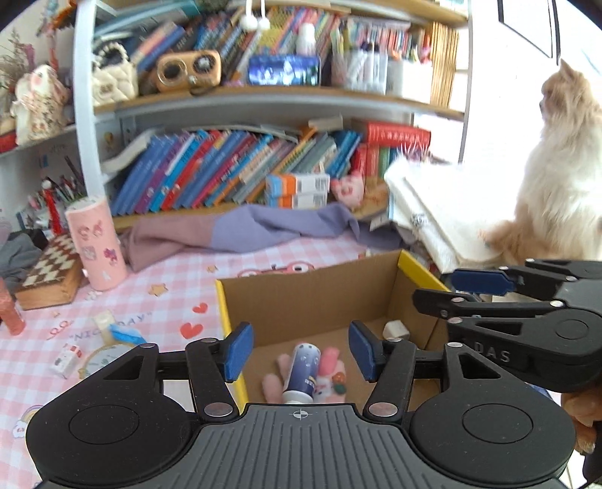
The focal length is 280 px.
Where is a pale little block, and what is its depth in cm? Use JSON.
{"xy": [395, 330], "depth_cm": 34.9}
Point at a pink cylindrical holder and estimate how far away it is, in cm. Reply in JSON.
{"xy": [98, 245], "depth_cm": 38.9}
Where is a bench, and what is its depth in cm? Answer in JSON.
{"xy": [169, 278], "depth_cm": 47.2}
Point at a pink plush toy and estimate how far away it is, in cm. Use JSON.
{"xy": [325, 376], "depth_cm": 29.6}
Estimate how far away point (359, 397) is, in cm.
29.2
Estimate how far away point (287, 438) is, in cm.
5.1
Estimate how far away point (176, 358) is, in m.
0.086
